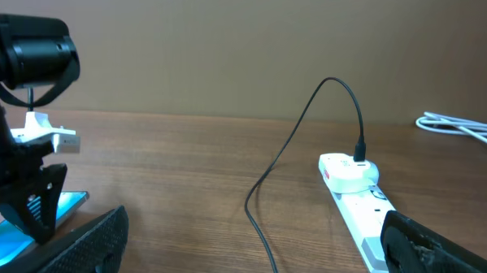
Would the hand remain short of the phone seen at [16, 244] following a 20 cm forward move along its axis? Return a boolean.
false

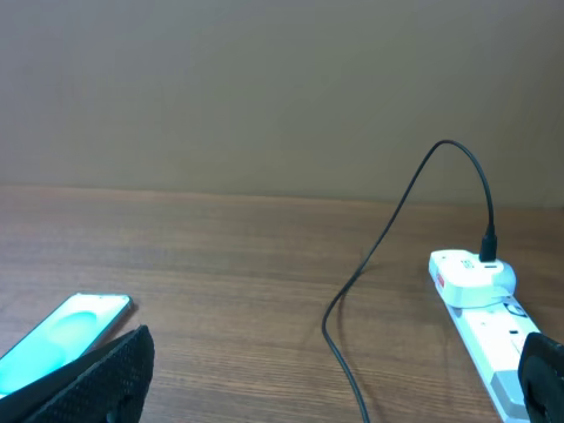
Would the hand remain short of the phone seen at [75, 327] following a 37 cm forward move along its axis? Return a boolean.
false

